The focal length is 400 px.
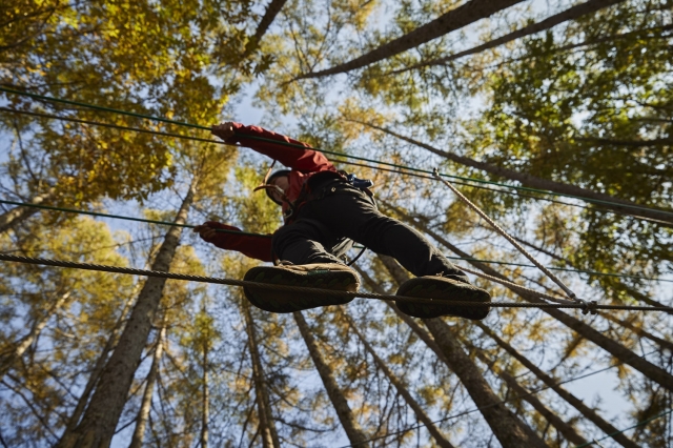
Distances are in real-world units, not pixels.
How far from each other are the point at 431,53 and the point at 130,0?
5219mm

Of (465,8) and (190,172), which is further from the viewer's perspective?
(190,172)

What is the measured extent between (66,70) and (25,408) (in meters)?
6.89

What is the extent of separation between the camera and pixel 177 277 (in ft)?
3.74

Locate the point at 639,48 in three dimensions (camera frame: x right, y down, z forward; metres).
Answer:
(4.32, -2.49, 5.72)

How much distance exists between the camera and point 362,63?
17.9ft

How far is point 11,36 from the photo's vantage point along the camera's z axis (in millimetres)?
3934

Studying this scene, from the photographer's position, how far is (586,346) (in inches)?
305

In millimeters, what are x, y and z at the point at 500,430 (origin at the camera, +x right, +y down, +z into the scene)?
(1434, 1812, 3525)

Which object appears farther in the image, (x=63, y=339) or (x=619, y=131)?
(x=63, y=339)

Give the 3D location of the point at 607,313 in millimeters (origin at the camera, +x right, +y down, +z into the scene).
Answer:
(4328, 1437, 6426)

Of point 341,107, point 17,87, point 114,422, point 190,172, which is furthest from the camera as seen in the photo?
point 341,107

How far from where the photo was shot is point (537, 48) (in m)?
6.12

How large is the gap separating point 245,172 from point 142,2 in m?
5.25

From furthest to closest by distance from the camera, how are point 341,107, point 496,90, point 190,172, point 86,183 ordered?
point 341,107 → point 190,172 → point 496,90 → point 86,183

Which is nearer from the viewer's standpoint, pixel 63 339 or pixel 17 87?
pixel 17 87

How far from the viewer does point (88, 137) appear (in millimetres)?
5141

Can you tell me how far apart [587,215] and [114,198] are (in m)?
6.95

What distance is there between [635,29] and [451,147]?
3.36m

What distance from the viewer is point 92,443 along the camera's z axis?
3100 millimetres

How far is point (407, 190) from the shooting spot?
29.1ft

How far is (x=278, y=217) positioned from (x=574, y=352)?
6555 millimetres

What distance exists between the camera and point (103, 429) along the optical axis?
10.7 ft
